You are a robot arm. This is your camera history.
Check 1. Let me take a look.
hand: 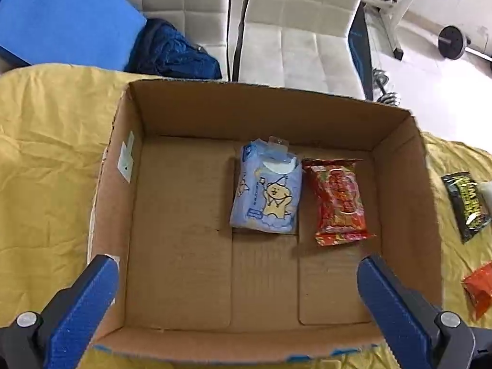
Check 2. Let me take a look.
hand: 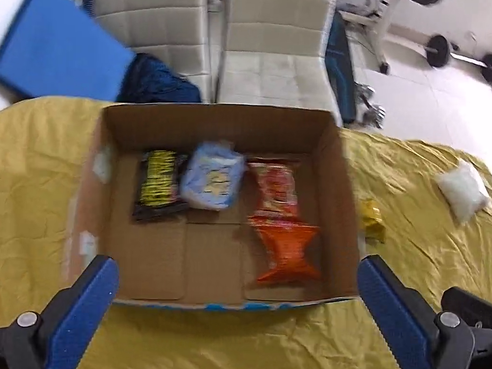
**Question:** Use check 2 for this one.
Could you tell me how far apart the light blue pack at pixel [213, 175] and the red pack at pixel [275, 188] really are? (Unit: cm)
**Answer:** ~8.6 centimeters

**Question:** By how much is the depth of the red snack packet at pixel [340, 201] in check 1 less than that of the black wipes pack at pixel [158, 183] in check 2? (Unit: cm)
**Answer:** 8.2 centimeters

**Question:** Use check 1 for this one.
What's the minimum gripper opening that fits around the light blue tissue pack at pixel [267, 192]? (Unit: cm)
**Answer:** ~7.3 centimeters

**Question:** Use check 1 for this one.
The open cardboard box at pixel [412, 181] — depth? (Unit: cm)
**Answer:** ~29.7 centimeters

